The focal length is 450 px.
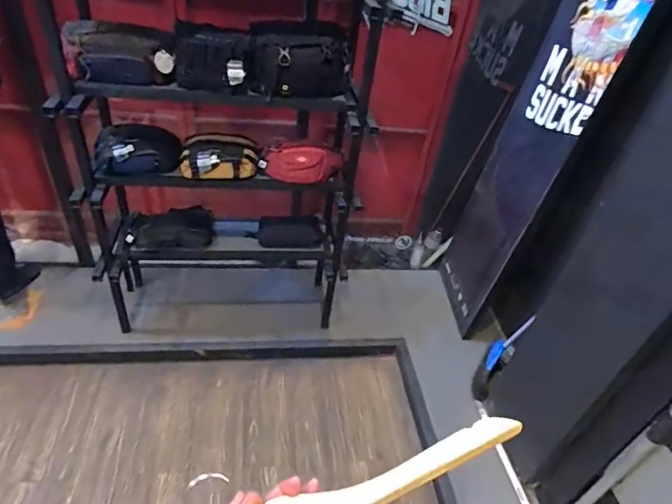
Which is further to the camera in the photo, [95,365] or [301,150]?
[95,365]

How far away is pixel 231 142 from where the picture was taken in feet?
4.752

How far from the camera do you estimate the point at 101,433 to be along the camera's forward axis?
5.107 ft

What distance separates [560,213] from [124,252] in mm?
1635

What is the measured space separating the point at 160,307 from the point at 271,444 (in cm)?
71.3

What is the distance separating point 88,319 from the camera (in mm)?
1844

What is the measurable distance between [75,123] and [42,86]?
0.597 meters

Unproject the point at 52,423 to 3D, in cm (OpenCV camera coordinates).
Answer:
(-100.1, 60.6, 157.5)

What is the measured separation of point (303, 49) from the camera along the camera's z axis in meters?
1.257

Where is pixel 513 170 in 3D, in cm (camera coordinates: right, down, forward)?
(69.4, -31.7, 174.7)

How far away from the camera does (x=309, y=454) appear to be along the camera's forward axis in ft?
5.218

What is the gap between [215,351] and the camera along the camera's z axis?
1.841 metres

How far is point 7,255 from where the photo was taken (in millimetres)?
1833

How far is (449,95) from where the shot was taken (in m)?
2.083

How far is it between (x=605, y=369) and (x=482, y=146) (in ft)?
4.194

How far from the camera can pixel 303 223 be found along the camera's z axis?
1778 millimetres

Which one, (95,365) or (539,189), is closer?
(539,189)

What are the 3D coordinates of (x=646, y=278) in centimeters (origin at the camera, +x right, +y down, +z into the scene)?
(73.5, 6.2, 105.4)

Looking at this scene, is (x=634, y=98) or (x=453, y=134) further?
(x=453, y=134)

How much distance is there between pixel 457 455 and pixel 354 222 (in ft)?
6.578

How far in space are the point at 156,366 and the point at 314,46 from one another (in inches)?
53.11

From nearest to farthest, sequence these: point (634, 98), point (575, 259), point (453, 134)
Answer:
point (575, 259), point (634, 98), point (453, 134)

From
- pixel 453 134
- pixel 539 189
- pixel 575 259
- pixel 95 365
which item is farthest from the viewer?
pixel 453 134
